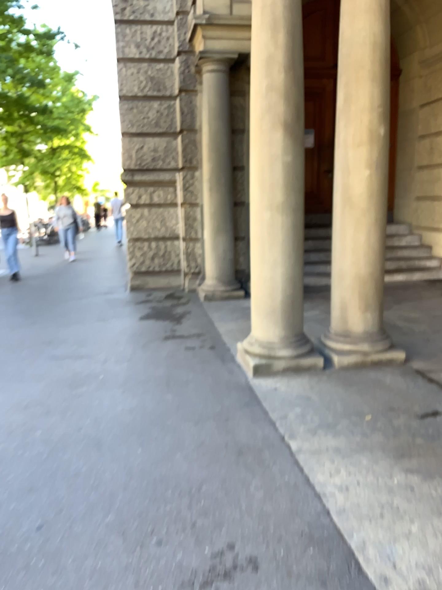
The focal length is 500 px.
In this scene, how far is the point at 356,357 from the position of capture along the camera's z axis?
392 cm

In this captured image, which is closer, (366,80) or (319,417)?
(319,417)

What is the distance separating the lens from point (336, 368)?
388cm

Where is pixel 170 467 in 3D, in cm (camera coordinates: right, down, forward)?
(-27, 91, 259)

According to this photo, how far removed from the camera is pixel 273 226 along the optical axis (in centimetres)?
373

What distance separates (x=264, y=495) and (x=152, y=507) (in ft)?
1.70

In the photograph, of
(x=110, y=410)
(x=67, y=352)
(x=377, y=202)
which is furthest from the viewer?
(x=67, y=352)

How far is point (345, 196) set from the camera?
3.86 m

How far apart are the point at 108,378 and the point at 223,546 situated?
2177 millimetres

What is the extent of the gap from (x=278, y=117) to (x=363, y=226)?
104 cm

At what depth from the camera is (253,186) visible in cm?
369

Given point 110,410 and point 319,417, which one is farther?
point 110,410

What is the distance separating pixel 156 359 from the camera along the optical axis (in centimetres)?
432

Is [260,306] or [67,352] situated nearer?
[260,306]

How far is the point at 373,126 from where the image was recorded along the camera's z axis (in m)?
3.71

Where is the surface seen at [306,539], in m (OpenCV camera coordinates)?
(0.34, 0.99, 2.00)

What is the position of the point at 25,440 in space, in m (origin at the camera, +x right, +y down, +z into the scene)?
(-1.18, 0.88, 2.97)

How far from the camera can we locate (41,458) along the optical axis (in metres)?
2.75

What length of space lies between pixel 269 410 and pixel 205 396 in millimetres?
517

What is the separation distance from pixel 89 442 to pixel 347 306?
2.25 metres

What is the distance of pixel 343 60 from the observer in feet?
12.2

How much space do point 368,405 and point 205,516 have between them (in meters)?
1.49

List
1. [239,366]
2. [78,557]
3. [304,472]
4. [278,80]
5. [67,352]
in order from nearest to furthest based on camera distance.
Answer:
[78,557], [304,472], [278,80], [239,366], [67,352]
